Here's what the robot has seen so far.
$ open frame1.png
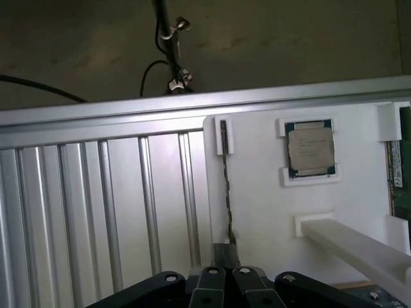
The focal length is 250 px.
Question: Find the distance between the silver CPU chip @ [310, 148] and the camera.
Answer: 235 mm

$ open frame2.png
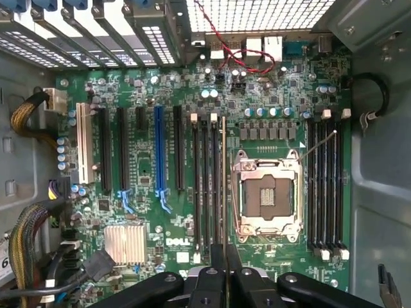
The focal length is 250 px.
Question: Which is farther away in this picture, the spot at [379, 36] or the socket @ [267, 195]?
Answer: the socket @ [267, 195]

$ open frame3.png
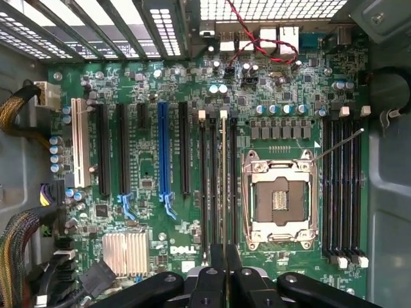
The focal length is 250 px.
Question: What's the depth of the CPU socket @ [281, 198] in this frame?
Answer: 257 mm

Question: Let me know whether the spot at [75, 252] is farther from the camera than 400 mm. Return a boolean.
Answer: false

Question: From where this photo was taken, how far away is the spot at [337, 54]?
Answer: 253 mm

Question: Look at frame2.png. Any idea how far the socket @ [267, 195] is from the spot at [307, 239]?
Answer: 68 mm

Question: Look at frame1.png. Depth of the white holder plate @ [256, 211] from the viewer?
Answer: 246 mm

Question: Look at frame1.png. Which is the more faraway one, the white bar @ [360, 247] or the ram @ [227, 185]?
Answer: the ram

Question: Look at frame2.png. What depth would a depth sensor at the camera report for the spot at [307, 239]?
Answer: 281 mm

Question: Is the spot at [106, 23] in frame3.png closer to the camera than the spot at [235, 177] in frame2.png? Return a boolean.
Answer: true

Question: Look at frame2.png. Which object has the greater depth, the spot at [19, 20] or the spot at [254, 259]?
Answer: the spot at [254, 259]

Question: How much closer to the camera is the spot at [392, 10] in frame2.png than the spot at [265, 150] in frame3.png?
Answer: 96 mm

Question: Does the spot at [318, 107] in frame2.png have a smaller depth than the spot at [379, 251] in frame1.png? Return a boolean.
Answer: false

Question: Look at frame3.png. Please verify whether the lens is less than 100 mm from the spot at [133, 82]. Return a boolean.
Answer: false

